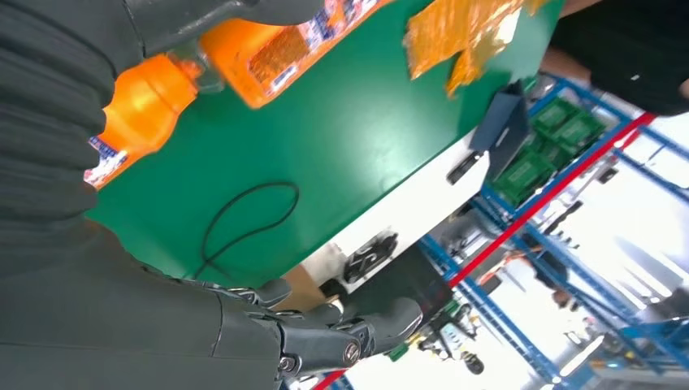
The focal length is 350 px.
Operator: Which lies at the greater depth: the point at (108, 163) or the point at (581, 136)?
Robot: The point at (581, 136).
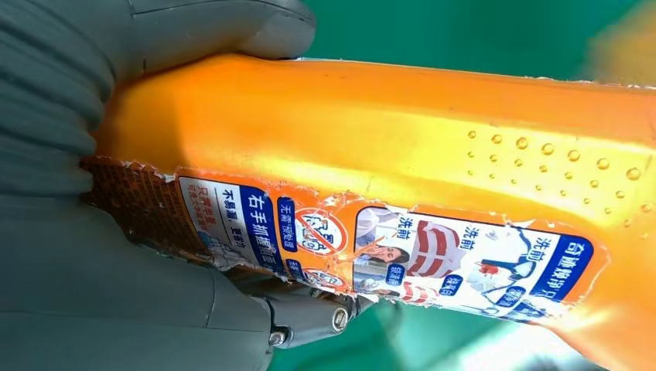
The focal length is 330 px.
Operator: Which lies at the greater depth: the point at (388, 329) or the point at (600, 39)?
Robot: The point at (388, 329).
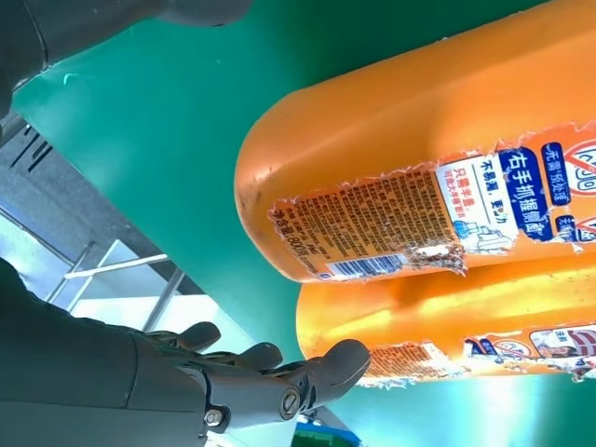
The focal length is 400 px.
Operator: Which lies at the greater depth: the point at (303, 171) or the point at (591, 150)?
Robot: The point at (303, 171).
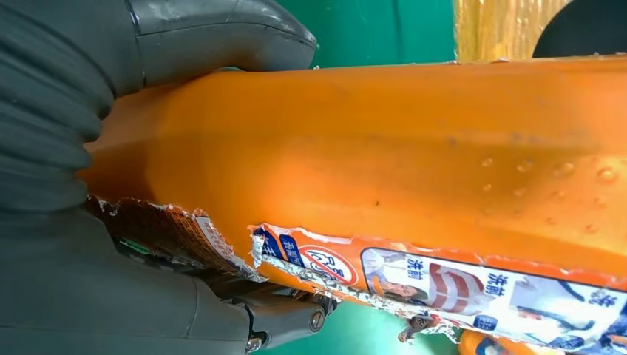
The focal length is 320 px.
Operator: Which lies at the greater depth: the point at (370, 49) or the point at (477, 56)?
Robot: The point at (477, 56).
